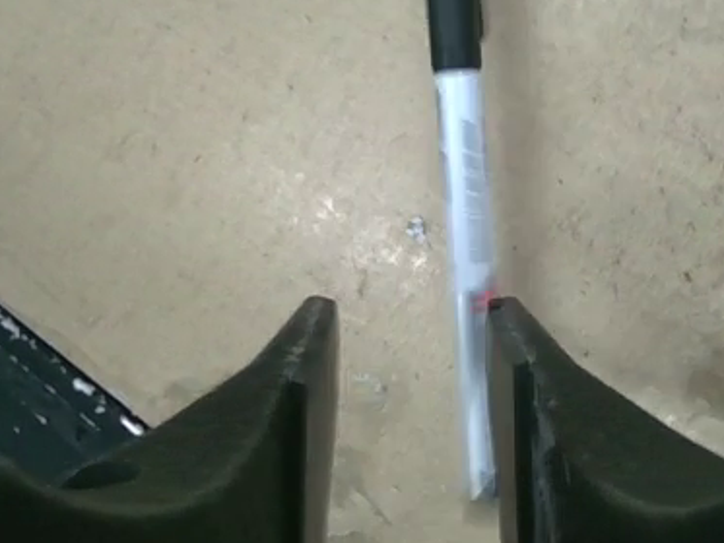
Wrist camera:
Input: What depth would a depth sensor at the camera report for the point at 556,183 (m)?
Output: 0.191
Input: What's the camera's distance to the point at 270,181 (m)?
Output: 0.225
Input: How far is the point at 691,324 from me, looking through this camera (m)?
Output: 0.183
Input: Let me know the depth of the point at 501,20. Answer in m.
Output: 0.191
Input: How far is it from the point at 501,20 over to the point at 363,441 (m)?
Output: 0.113
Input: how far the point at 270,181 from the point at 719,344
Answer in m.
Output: 0.119
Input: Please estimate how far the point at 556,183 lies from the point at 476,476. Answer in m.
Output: 0.075
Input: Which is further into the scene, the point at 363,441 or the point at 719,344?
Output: point at 363,441
